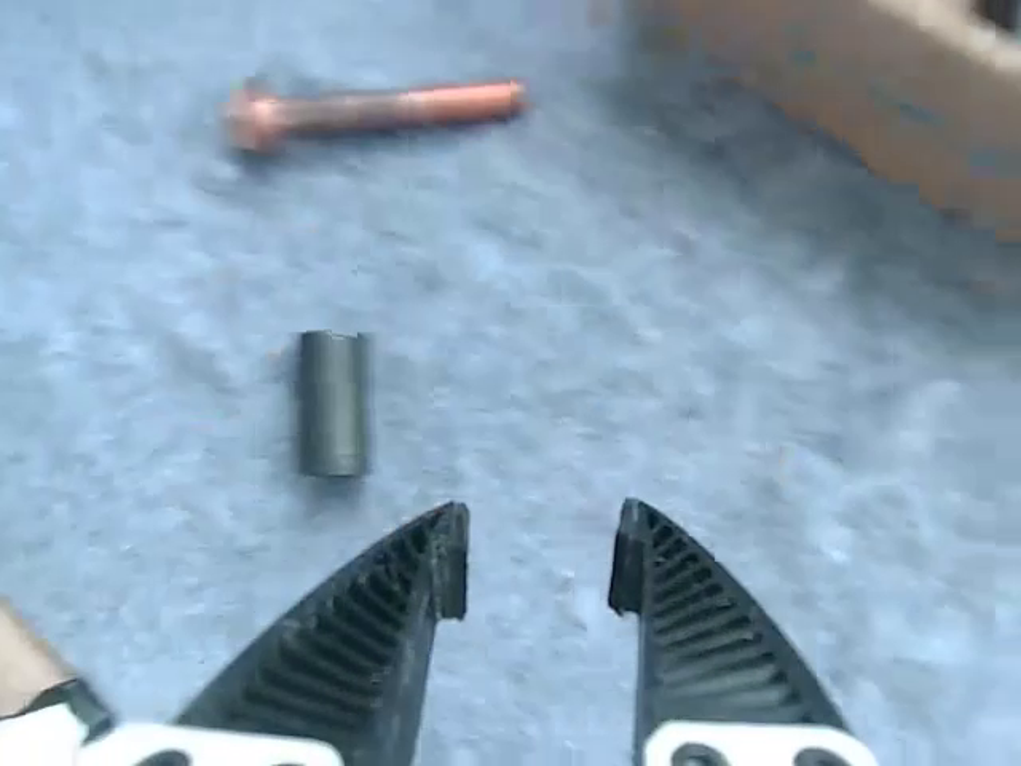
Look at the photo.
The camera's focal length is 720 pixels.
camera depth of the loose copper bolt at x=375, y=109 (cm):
18.0
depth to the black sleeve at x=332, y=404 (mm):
168
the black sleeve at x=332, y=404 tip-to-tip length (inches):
1.3
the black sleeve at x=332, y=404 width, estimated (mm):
17
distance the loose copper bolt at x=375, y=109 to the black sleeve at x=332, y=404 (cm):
7.5
